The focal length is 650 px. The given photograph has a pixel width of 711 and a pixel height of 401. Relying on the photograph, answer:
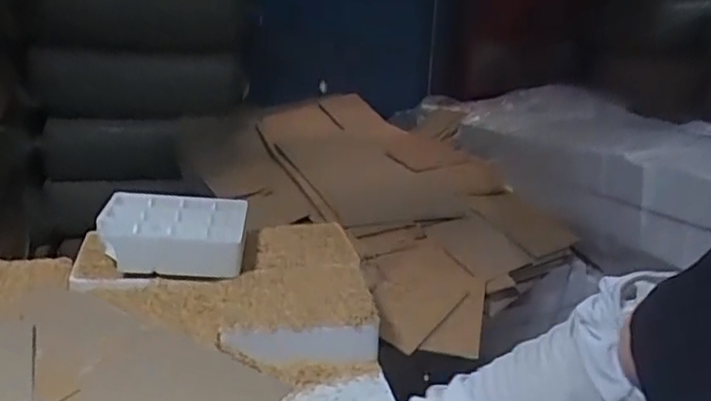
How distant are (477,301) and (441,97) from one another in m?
0.993

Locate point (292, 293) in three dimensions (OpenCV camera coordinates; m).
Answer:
(-0.099, 0.146, 1.015)

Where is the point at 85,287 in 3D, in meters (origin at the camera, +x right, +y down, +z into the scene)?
(-0.444, 0.142, 1.063)

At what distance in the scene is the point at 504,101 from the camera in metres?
2.050

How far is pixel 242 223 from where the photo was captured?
119.4 cm

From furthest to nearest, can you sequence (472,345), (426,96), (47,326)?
(426,96) → (472,345) → (47,326)

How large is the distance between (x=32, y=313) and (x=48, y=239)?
5.568ft

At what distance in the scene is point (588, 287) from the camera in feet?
6.046

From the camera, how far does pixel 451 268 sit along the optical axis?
1587 mm

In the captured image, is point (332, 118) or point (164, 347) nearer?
point (164, 347)

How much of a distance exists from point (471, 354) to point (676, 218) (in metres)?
0.601

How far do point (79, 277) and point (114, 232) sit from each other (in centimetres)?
10.5

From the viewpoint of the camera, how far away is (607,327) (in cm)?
35.9

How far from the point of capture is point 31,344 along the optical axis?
87.2 centimetres

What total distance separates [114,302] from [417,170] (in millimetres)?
1286

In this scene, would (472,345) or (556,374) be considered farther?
(472,345)

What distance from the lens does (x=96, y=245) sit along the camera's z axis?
1.145 metres

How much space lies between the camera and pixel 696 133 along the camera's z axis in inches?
65.40

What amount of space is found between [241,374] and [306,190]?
1.231 metres

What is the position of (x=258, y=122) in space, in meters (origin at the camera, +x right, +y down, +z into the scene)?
(-0.369, -0.297, 2.458)

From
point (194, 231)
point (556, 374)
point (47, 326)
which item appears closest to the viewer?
point (556, 374)

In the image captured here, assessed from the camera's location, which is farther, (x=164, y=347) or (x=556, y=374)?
(x=164, y=347)

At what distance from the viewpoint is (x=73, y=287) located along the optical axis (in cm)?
106.5
